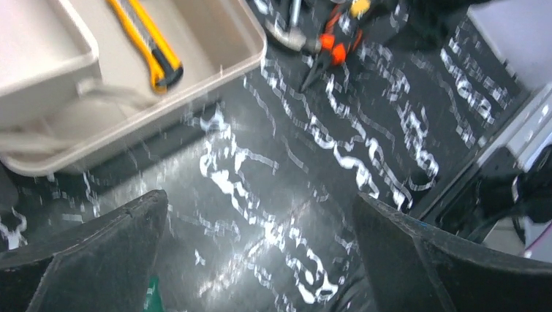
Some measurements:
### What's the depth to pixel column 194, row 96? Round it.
Approximately 0.25 m.

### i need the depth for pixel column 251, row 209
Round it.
It's 0.35 m away.

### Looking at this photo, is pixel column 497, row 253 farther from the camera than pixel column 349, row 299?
No.

